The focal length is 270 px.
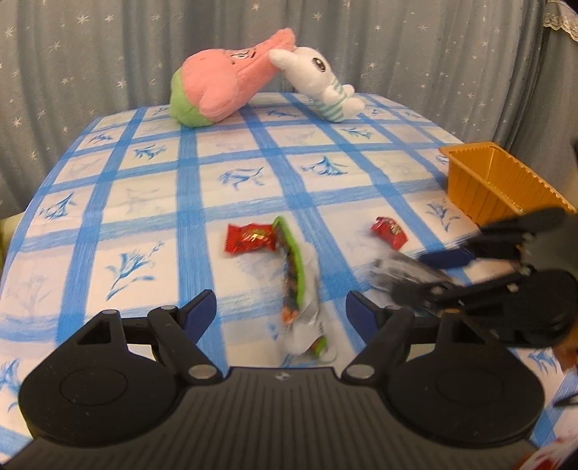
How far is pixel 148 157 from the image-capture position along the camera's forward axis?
13.62 inches

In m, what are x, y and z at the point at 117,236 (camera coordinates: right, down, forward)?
(-0.162, 0.008, 0.232)

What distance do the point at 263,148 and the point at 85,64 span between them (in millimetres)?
529

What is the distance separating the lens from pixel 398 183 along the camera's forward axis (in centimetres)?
33.1

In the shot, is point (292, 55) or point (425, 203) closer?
point (425, 203)

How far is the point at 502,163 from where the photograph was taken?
13.51 inches

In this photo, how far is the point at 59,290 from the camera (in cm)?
17.9

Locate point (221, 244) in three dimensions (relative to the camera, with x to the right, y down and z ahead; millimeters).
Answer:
(-54, 14, 238)

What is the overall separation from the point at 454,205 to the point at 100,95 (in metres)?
0.765

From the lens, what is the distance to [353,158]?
36.5 cm

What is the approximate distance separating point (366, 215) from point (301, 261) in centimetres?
12.2

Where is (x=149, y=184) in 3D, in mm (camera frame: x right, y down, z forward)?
(-160, -54, 296)

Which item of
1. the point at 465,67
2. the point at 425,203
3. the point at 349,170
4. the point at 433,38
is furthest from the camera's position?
the point at 465,67

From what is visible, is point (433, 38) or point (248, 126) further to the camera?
point (433, 38)

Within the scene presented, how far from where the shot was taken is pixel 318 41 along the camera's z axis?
0.575 m

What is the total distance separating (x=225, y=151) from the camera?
1.177 ft

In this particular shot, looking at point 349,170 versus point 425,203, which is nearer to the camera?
point 425,203

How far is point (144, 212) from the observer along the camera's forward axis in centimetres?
26.1

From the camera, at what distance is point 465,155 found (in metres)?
0.310

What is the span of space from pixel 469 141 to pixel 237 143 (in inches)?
43.12

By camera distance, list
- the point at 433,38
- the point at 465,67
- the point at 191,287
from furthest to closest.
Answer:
the point at 465,67 → the point at 433,38 → the point at 191,287

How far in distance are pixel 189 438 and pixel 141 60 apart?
2.323 feet

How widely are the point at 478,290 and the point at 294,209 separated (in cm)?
19.5
